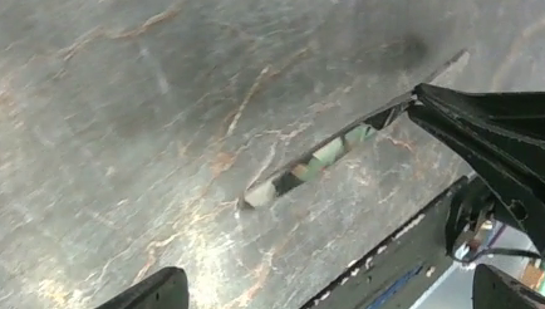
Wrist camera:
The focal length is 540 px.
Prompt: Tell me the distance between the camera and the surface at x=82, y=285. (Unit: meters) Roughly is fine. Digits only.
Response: 0.21

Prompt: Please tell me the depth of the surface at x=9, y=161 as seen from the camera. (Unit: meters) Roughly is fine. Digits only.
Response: 0.17

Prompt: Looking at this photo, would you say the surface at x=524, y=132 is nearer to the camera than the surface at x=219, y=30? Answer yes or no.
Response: no

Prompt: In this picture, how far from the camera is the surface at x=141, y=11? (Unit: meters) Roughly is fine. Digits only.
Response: 0.19

